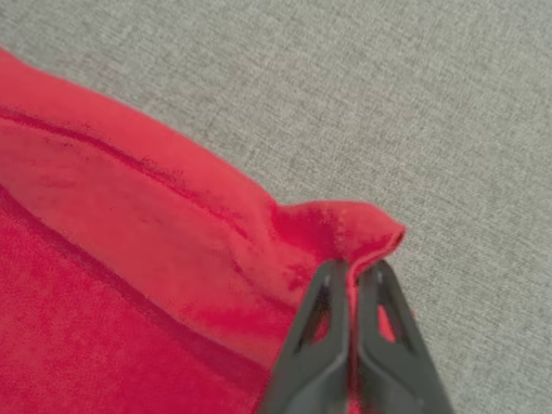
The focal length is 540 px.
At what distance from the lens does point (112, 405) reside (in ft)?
0.459

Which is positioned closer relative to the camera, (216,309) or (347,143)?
(216,309)

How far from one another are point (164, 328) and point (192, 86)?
7.6 centimetres

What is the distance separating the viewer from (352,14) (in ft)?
0.636

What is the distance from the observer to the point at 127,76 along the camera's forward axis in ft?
0.562

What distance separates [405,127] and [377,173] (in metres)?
0.021

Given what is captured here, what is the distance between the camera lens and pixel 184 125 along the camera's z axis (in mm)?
168

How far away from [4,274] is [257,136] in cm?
8.1

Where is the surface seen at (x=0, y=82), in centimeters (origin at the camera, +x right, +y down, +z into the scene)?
(-7.0, -3.2, 14.5)

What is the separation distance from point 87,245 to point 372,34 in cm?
12.0

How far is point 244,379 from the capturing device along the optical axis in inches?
5.67

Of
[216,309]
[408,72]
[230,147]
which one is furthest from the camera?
[408,72]

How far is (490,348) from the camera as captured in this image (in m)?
0.159

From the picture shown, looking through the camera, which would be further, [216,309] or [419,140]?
[419,140]

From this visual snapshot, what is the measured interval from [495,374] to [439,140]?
0.261 feet

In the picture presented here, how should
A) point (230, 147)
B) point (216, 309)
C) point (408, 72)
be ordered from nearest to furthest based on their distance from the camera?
point (216, 309) < point (230, 147) < point (408, 72)

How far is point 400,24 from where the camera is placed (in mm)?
196

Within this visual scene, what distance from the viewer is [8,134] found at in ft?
0.474

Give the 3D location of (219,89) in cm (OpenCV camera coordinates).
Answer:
(-1.8, -3.7, 17.4)

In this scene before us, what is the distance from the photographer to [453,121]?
18.5 cm

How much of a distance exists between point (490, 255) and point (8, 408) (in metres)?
0.145

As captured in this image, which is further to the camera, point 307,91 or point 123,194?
point 307,91

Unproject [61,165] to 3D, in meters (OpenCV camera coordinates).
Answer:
(-0.055, -0.011, 0.145)
